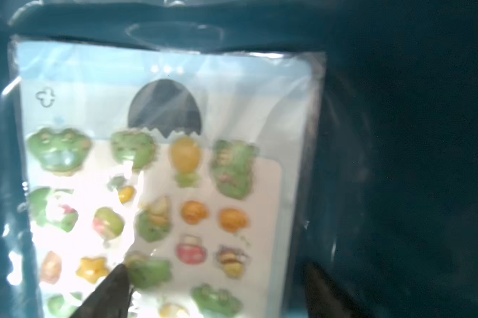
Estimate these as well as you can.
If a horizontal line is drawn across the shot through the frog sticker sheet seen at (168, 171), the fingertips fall below it.
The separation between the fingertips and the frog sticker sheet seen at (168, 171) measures 1.8 inches.
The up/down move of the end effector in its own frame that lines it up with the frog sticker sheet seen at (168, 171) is 1.5 inches up.
